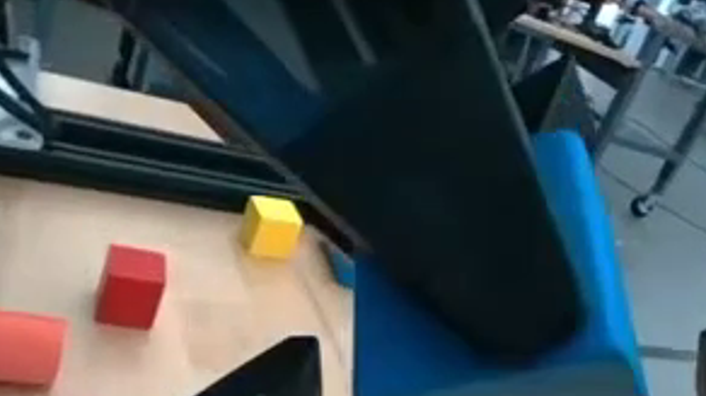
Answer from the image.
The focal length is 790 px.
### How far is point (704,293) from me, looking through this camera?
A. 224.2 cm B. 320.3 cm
B

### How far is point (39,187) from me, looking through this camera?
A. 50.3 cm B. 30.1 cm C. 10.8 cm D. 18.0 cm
A

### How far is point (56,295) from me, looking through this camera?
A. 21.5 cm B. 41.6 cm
B

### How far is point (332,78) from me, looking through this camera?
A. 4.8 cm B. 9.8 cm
B

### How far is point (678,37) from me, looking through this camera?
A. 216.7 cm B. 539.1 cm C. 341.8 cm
C

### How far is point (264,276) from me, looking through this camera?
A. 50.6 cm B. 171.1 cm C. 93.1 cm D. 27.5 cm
A

